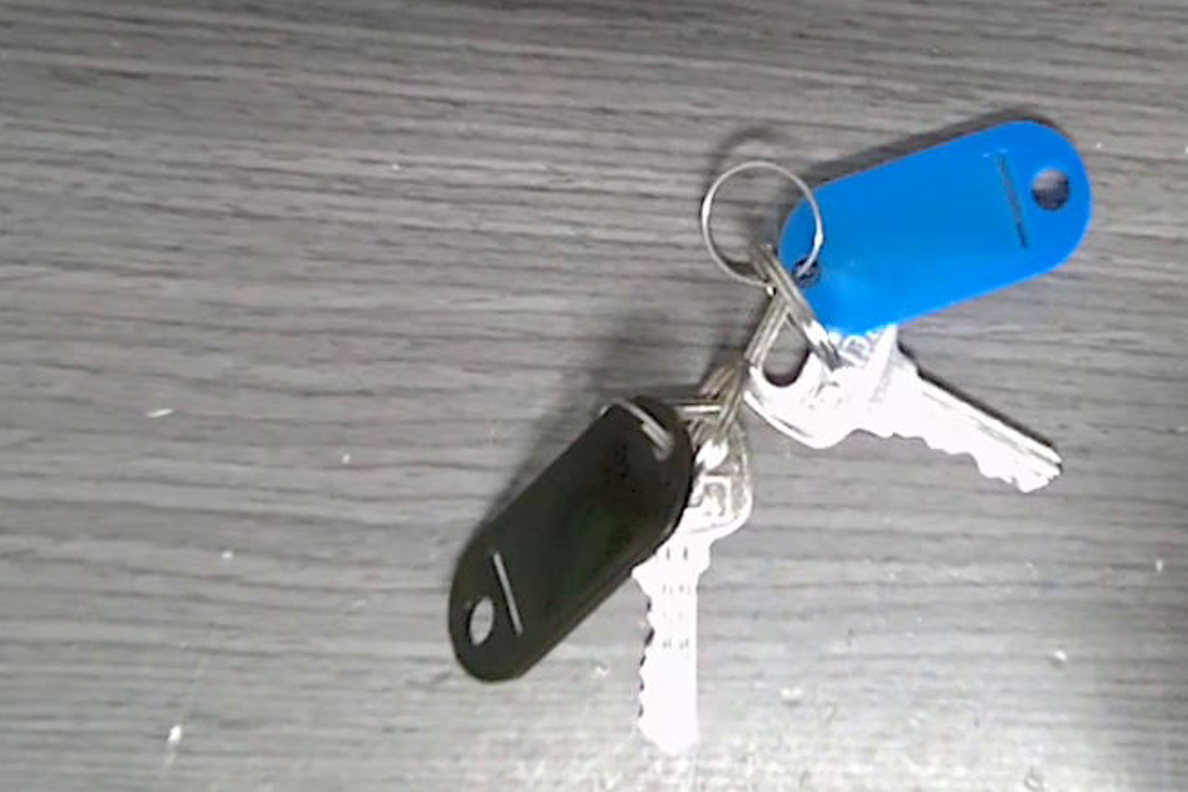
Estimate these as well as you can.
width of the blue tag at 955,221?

~2 centimeters

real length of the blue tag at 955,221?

~4 centimeters

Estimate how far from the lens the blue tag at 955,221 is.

~18 centimeters

